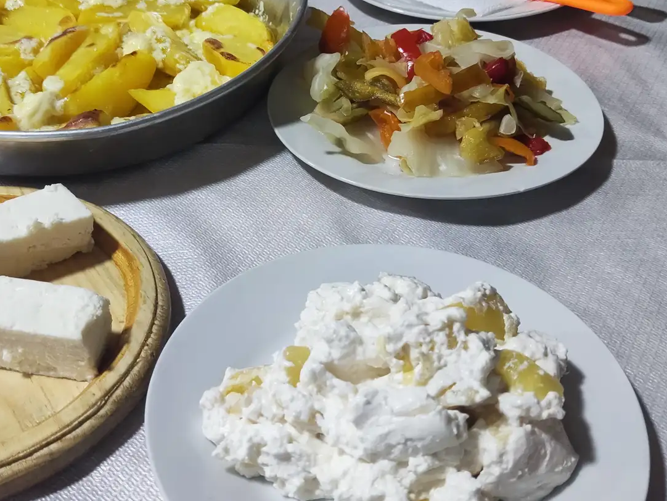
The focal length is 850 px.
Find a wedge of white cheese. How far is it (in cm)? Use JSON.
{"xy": [6, 323], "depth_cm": 34.2}
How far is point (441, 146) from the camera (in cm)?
44.7
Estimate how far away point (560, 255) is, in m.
0.417
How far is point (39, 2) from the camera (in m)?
0.543
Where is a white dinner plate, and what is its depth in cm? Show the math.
Pixel: (440, 187)
Edges: (277, 135), (603, 135)
Size in the image = 603 - 277 = 326 px
Real size ~ 17.2 cm
Distance = focal length * real size / size in the image = 850 * 17.2 / 326 = 44.8 cm
